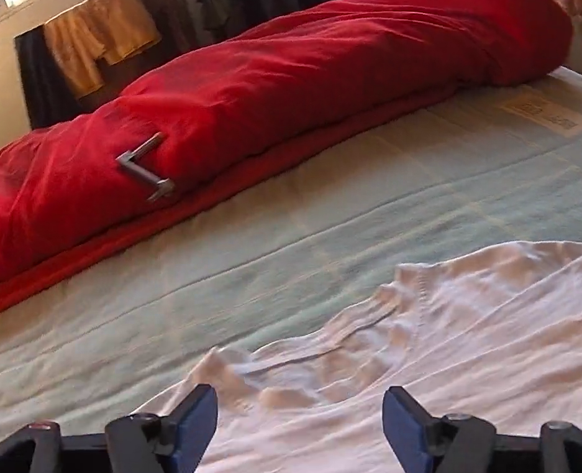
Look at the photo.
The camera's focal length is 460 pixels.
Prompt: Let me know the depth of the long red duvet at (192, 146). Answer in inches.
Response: 23.7 in.

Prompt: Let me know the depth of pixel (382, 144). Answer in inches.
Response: 23.7 in.

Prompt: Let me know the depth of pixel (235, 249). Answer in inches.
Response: 19.7 in.

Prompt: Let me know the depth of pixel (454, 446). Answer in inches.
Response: 3.3 in.

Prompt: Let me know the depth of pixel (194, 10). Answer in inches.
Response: 65.8 in.

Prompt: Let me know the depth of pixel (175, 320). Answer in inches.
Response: 17.0 in.

